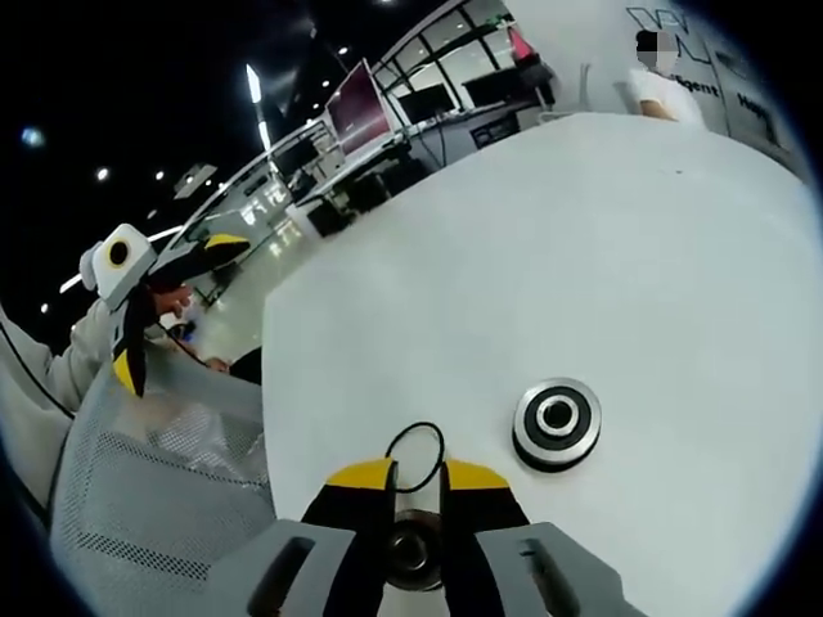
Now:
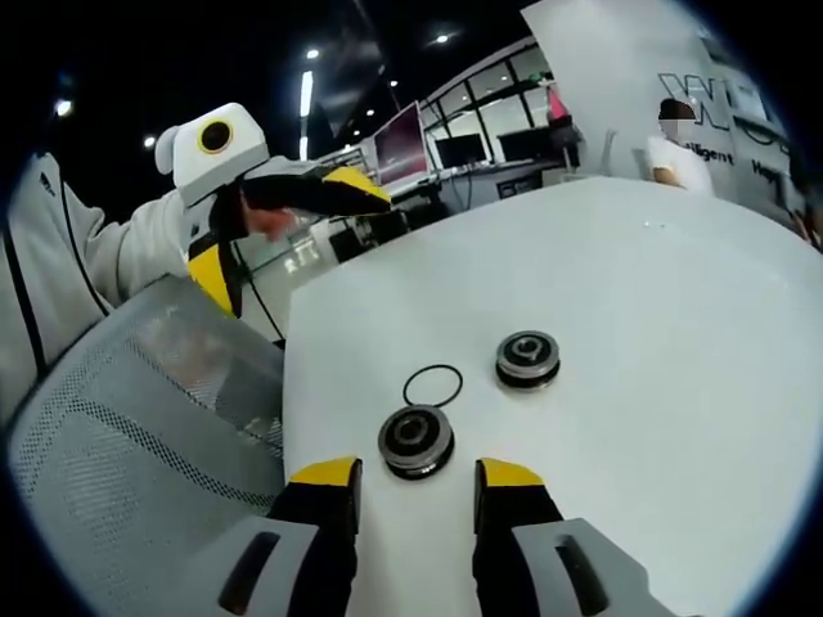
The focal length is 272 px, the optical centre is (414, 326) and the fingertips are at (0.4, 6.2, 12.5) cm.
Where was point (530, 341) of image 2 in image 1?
[559, 402]
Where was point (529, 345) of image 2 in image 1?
[557, 409]
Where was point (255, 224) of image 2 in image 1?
[162, 307]
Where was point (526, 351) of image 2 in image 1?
[553, 422]
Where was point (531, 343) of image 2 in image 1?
[560, 407]
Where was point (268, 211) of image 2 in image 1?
[171, 292]
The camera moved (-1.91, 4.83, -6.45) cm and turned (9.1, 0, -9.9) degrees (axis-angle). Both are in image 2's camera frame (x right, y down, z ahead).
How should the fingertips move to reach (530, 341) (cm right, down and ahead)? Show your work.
Match in image 1: (559, 402)
Lens distortion: significant, but it mostly cancels in the depth
With the camera's turn undone = (559, 402) rotated by (-9.1, 0, 9.9) degrees = (549, 477)
Shift in y = 477 − 341 = 136 px
Pixels from centre = 477 − 326 = 151 px
Depth = (focal length × move down − pixels from centre × move ahead) ÷ shift = (272 × 4.83 − 151 × (-6.45)) ÷ 136 = (1313.76 − (-973.95)) ÷ 136 = 2287.71 ÷ 136 = 16.8 cm
Right of the camera ≈ 7.6 cm
Down from the camera ≈ 1.0 cm
From the fingertips = (right, down, depth) − fingertips = (7.6, 1.0, 16.8) − (0.4, 6.2, 12.5) = (7.2, -5.2, 4.3) cm
Would closing now pinch that exact spot? no
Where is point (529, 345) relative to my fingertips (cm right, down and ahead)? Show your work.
Match in image 1: (557, 409)
Lens distortion: significant, but it mostly cancels in the depth
With the camera's turn undone = (557, 409) rotated by (-9.1, 0, 9.9) degrees = (546, 485)
Shift in y = 485 − 345 = 140 px
Pixels from centre = 485 − 326 = 159 px
Depth = (focal length × move down − pixels from centre × move ahead) ÷ shift = (272 × 4.83 − 159 × (-6.45)) ÷ 140 = (1313.76 − (-1025.55)) ÷ 140 = 2339.31 ÷ 140 = 16.7 cm
Right of the camera ≈ 7.5 cm
Down from the camera ≈ 1.2 cm
From the fingertips = (right, down, depth) − fingertips = (7.5, 1.2, 16.7) − (0.4, 6.2, 12.5) = (7.1, -5.0, 4.2) cm
Would closing now pinch that exact spot? no
